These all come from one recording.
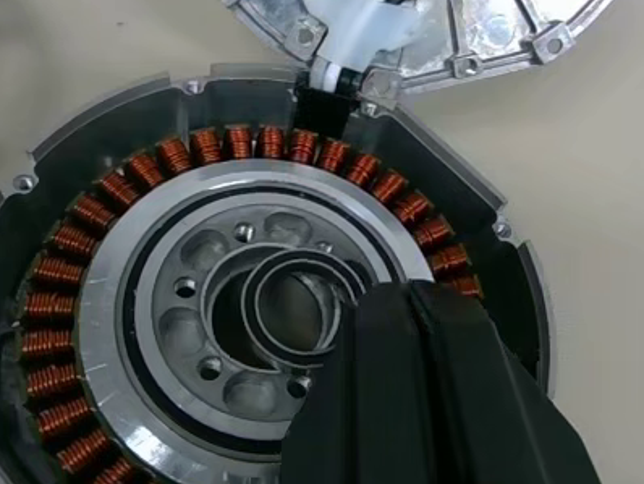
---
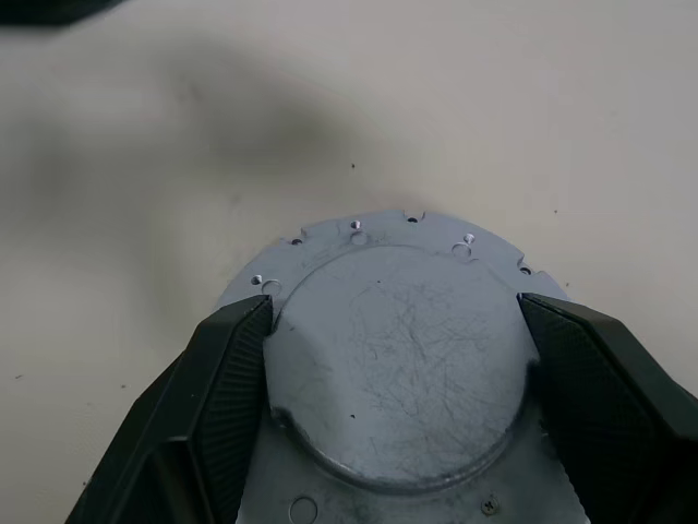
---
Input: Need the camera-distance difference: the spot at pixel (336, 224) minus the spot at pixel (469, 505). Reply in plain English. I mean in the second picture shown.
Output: By about 4 centimeters.
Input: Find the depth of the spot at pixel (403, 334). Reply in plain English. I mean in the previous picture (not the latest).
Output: About 8 centimeters.
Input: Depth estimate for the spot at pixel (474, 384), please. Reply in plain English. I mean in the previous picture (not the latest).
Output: The spot at pixel (474, 384) sits about 7 centimeters away.
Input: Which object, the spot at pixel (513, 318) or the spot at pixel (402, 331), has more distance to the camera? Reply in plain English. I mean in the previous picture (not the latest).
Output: The spot at pixel (513, 318).
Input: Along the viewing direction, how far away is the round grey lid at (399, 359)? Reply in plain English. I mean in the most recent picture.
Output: Roughly 9 centimeters from the viewpoint.
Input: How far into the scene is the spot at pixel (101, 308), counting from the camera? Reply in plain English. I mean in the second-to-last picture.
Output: The depth is 10 centimeters.
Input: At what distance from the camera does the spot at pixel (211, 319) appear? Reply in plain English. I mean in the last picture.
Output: Depth: 8 centimeters.
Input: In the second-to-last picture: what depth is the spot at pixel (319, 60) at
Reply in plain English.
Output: 12 centimeters from the camera.
